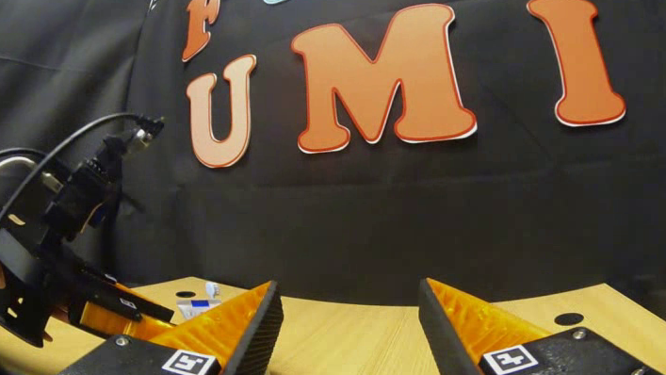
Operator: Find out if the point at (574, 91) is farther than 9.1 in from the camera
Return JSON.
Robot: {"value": true}
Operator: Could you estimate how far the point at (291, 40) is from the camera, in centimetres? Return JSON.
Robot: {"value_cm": 65.1}
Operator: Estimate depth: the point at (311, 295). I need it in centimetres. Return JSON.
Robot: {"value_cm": 66.3}
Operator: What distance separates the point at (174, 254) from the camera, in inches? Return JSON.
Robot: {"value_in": 33.1}
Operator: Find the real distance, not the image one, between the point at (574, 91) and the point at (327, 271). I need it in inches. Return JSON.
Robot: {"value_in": 24.9}
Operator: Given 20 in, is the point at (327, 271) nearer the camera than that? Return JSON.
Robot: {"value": false}
